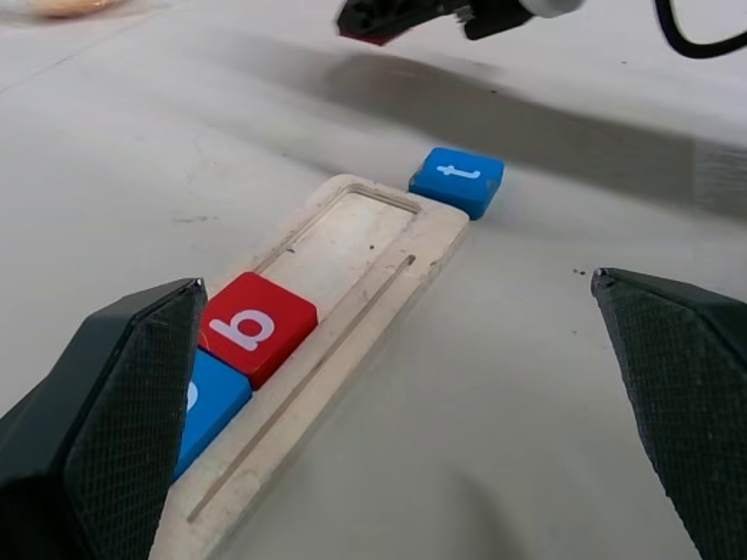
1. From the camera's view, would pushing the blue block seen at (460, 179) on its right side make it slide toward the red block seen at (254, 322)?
yes
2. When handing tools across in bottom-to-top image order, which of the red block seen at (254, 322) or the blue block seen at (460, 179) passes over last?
the blue block
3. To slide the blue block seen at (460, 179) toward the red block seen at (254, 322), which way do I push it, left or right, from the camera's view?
left
